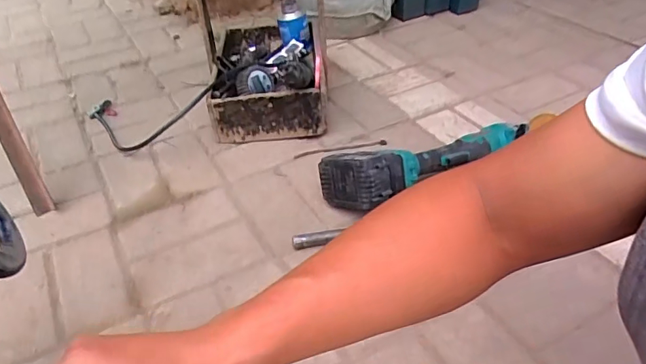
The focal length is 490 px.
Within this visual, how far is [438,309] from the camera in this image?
342 mm

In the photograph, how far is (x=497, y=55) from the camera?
120.8 cm

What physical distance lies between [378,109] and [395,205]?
2.350 feet

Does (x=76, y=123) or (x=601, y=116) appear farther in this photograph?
(x=76, y=123)

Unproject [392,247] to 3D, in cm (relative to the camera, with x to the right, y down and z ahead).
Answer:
(4.5, 4.3, 31.8)

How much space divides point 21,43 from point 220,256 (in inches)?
40.68

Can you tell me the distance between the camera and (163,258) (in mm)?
713

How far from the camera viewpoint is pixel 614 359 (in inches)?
22.97

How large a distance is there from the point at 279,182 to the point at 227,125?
0.162 m

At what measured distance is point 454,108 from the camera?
1038 millimetres

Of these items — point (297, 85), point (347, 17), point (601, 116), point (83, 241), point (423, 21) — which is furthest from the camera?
point (423, 21)

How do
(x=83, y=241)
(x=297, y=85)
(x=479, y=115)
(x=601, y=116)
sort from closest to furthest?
(x=601, y=116)
(x=83, y=241)
(x=297, y=85)
(x=479, y=115)

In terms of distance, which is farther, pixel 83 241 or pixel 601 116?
pixel 83 241

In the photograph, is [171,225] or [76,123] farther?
[76,123]

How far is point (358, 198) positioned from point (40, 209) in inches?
20.46

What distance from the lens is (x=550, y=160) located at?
283 millimetres

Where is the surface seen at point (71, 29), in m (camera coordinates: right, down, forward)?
(-0.723, -0.436, 1.382)

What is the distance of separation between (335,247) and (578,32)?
1294mm

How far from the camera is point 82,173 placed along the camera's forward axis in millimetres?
865

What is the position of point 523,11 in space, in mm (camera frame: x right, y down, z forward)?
(584, -496, 1468)

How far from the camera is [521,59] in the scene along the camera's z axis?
121.0 cm

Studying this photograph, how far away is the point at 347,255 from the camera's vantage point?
317 mm

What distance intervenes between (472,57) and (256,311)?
1.058 metres
